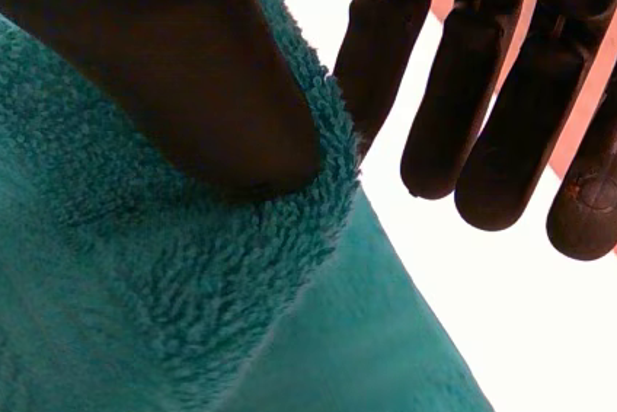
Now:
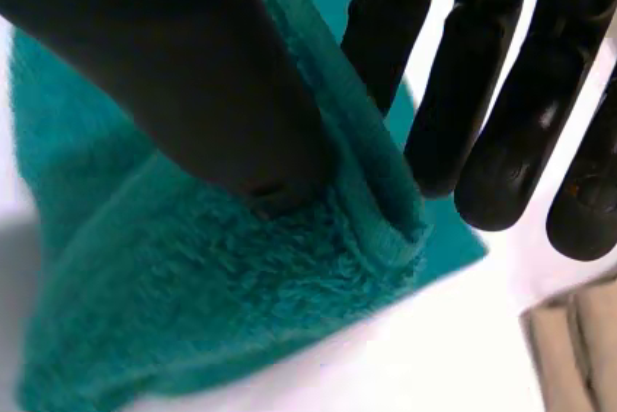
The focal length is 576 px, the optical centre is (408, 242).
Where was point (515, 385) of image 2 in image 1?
out of view
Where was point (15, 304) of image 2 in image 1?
out of view
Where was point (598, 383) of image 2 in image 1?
out of view
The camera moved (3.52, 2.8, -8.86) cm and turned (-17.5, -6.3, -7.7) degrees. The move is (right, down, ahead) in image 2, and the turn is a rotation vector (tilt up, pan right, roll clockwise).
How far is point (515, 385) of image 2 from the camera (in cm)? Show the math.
In image 1: out of view, so can't triangulate
Depth by eye ≈ 36.7 cm
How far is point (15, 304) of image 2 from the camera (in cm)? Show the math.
In image 1: out of view, so can't triangulate
Depth by eye ≈ 19.8 cm
